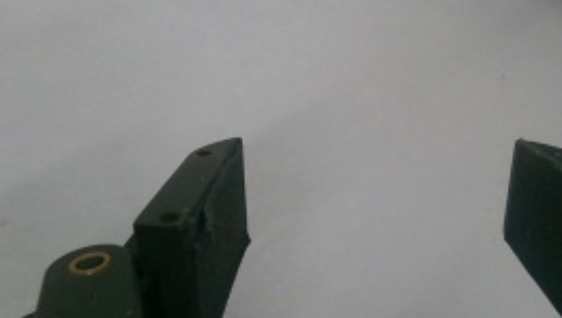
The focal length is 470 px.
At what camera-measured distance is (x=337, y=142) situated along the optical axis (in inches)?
7.44

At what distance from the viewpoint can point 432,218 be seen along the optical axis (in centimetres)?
18.7

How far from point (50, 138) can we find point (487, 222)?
6.74 inches

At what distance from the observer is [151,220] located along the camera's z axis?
0.072 metres

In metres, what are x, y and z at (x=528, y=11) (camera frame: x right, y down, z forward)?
(0.156, -0.093, 0.279)

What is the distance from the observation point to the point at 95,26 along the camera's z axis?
17.8cm

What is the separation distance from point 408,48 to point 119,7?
132mm

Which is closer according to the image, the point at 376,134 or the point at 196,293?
the point at 196,293

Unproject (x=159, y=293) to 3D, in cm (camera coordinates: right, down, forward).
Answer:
(-1.8, 2.0, 7.3)

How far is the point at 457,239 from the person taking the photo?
0.186 m

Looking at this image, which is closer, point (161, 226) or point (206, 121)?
point (161, 226)

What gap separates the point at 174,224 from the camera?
0.230 feet

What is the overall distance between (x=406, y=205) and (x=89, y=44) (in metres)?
0.134

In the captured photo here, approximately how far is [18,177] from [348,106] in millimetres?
122

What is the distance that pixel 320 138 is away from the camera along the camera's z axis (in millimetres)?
187

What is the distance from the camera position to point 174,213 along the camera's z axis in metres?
0.073

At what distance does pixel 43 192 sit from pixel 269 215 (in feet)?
0.230

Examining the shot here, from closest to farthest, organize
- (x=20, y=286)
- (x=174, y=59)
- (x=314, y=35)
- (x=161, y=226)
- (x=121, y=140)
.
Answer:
(x=161, y=226)
(x=20, y=286)
(x=121, y=140)
(x=174, y=59)
(x=314, y=35)

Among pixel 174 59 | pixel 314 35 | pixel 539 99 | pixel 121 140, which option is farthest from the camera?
pixel 539 99

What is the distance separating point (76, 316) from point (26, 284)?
0.295ft

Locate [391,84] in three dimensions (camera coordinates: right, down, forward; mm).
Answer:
(52, -34, 213)

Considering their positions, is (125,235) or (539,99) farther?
(539,99)

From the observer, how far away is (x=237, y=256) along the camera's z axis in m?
0.097
